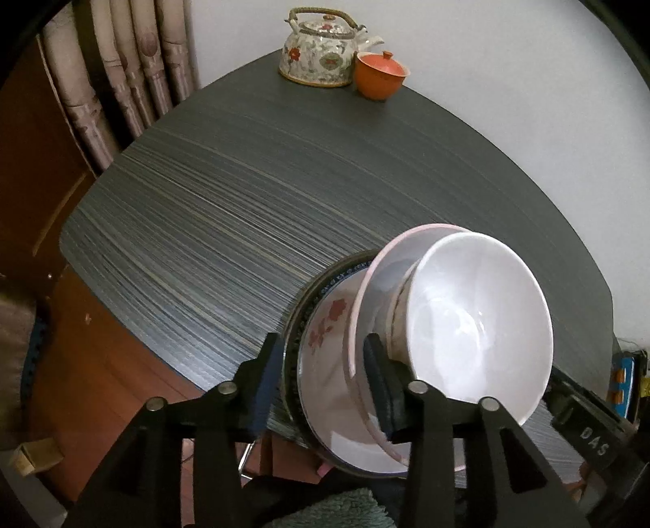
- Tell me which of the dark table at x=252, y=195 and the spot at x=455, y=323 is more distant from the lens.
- The dark table at x=252, y=195 is more distant.
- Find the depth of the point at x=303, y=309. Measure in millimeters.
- About 180 mm from the camera.
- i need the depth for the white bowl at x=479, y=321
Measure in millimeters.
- It's about 149 mm away.
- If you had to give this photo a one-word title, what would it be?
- Tableware
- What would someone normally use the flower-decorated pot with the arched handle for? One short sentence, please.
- It is normally used for brewing and pouring tea.
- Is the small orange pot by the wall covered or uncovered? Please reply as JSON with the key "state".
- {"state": "covered"}
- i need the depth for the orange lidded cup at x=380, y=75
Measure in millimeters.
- It's about 279 mm away.
